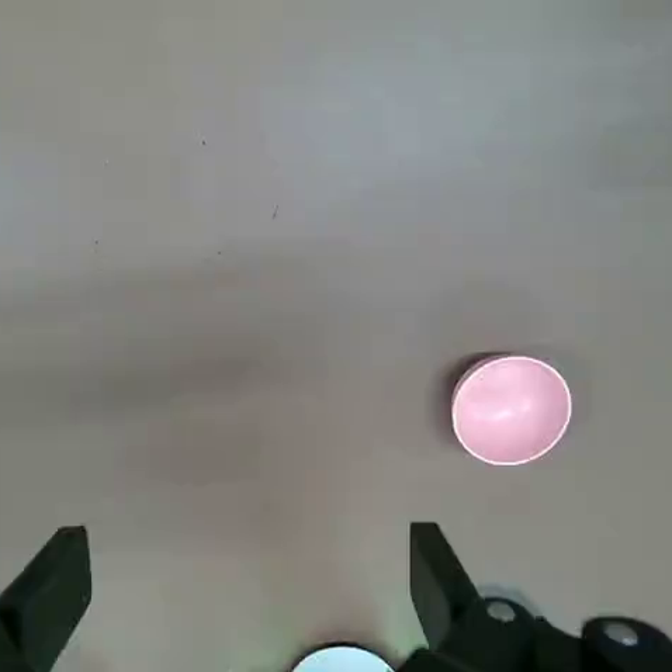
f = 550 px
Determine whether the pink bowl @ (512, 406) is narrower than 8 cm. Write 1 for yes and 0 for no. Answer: 0
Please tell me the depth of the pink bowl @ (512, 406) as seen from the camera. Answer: 60.0 cm, roughly.
